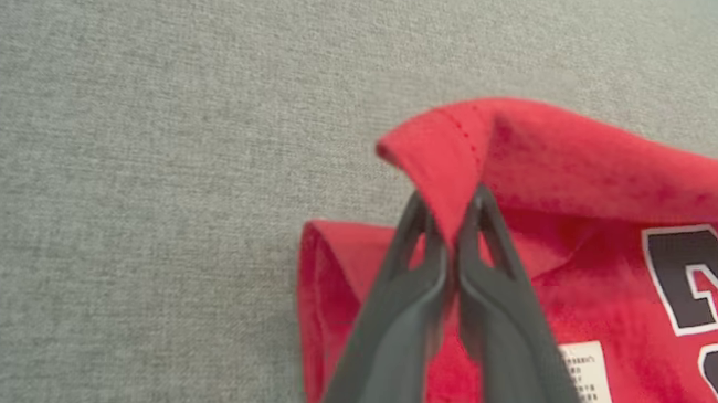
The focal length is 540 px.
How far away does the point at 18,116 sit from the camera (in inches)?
6.28

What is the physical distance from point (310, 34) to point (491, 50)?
0.087 metres

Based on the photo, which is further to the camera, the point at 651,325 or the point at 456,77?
the point at 456,77

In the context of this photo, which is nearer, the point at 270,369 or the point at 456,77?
the point at 270,369

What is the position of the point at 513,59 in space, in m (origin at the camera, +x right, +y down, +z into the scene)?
(0.074, -0.068, 0.246)

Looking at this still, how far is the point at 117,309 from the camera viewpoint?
0.144 meters

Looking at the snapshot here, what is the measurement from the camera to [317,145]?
0.186m

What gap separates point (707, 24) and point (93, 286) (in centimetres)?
43.3

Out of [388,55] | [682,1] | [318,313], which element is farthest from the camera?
[682,1]

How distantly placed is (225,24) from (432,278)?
0.502 feet

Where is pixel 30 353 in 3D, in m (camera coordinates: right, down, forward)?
(-0.075, 0.035, 0.134)

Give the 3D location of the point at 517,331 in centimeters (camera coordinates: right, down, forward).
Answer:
(2.1, 1.7, 7.0)

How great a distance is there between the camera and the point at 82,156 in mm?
160

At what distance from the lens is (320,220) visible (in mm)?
169

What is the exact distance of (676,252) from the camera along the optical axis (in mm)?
217

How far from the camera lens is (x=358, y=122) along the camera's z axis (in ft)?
0.643

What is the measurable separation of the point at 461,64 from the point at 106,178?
14.6cm

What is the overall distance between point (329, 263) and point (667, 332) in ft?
0.448

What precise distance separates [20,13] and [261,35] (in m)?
0.074

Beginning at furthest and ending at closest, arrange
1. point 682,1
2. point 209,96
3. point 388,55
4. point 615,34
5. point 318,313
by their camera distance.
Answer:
point 682,1 > point 615,34 > point 388,55 > point 209,96 > point 318,313

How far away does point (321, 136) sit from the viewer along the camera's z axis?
0.188m

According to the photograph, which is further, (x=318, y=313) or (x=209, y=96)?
(x=209, y=96)

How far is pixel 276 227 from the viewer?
16.6 centimetres
